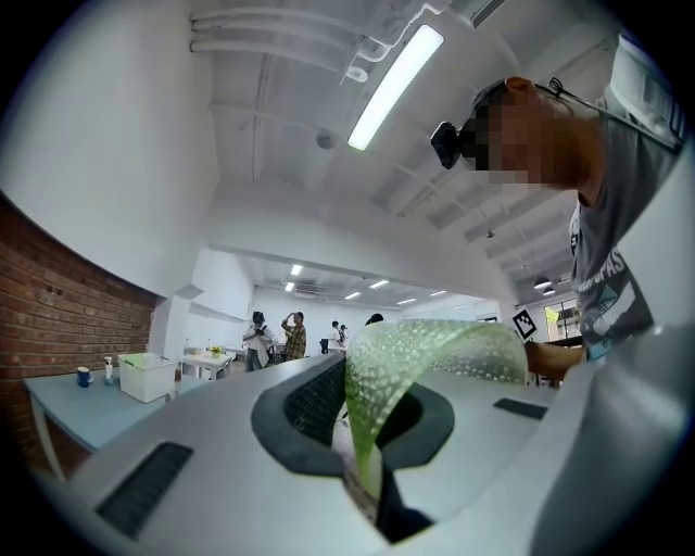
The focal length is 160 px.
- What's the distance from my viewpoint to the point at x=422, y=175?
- 211.5 centimeters
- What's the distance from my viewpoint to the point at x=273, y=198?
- 200.4 centimeters
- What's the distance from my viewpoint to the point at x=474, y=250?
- 421.8 centimeters
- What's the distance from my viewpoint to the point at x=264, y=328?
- 241.5 centimeters
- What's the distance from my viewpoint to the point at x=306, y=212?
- 217.5 centimeters
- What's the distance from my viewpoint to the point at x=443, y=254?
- 335.4 centimeters
